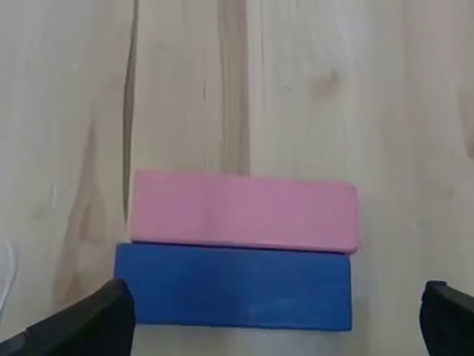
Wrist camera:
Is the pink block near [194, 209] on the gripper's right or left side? Left
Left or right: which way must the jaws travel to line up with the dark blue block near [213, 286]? Left
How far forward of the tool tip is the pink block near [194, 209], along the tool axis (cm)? 3 centimeters
